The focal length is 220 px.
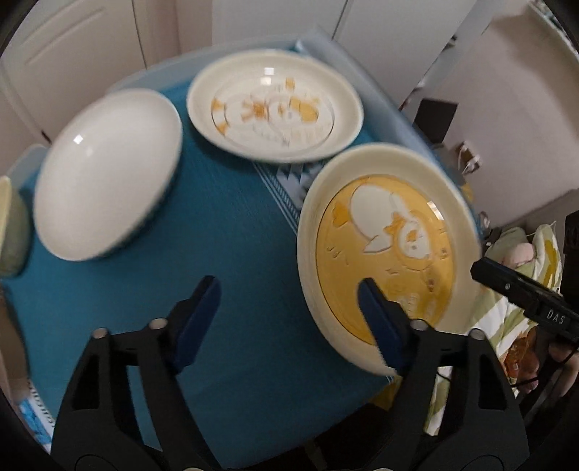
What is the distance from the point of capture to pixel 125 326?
12.8 centimetres

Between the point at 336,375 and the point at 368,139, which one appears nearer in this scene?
the point at 336,375

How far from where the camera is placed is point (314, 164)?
20.5cm

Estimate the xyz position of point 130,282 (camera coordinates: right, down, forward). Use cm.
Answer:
(-12.5, 4.0, 14.0)

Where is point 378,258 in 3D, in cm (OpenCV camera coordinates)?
(7.6, 2.4, 17.9)

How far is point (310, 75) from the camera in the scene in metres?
0.22

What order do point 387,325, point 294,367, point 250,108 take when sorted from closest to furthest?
point 387,325 → point 294,367 → point 250,108

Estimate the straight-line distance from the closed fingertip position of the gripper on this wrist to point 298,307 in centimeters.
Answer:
4.0

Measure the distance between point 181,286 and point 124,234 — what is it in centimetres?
6.3

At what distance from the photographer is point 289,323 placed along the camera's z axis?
0.515 feet

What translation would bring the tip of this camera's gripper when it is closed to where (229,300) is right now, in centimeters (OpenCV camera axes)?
(-4.3, 1.6, 2.4)

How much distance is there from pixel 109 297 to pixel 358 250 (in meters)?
0.21

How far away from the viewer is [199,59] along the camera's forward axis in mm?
188

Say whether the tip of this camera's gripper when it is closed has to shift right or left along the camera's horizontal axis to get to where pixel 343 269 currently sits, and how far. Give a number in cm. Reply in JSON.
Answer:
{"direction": "right", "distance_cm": 4.3}

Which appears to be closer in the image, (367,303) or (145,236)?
(367,303)

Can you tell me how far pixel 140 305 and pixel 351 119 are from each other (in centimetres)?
26.5

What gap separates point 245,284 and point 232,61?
237mm

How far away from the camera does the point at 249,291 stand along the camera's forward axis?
0.16m

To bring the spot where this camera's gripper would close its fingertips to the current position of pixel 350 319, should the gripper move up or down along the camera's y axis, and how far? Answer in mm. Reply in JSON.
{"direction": "down", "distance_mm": 34}

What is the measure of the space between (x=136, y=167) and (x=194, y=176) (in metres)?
0.06

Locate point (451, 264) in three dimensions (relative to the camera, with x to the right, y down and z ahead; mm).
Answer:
(170, 35, 186)

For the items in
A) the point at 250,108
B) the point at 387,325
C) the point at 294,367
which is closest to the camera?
the point at 387,325

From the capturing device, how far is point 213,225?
16.9 centimetres

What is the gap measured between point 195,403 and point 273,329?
9.0cm

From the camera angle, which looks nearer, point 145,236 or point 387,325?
point 387,325

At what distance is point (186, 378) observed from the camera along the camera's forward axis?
0.416 ft

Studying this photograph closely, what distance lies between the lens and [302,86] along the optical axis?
22.5cm
